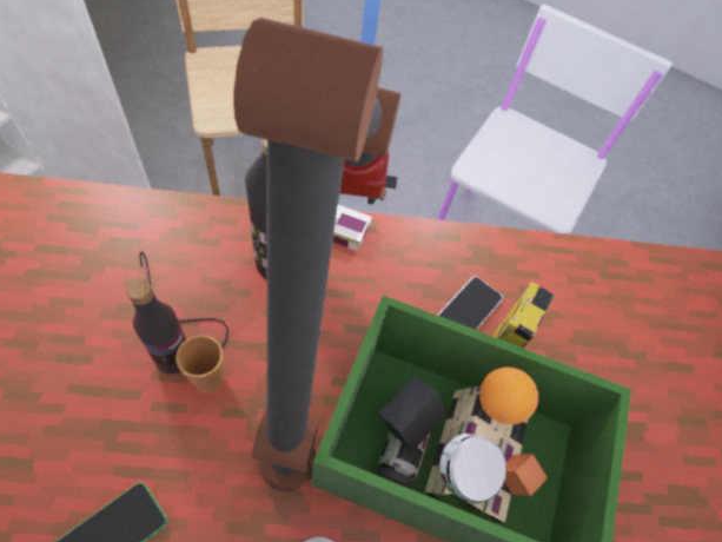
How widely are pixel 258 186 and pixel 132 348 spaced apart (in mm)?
357

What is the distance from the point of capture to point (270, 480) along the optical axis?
78.6 centimetres

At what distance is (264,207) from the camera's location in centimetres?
81.2

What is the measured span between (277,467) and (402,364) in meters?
0.282

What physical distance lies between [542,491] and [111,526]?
642 mm

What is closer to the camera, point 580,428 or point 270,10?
point 580,428

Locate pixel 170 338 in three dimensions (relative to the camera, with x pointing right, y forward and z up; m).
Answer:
(-0.276, 0.792, -0.098)

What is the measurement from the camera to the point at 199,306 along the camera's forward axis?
95.6 cm

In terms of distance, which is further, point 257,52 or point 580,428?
point 580,428

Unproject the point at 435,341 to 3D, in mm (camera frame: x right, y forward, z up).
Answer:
(114, 839, -108)

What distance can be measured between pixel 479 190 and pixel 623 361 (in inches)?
36.78

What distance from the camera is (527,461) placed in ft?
2.452

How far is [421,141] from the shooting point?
8.300ft

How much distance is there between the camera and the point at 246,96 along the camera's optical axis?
0.992 feet

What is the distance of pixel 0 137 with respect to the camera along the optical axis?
6.406 feet

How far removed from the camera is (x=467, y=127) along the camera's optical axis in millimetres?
2608

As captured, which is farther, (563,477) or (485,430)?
(563,477)
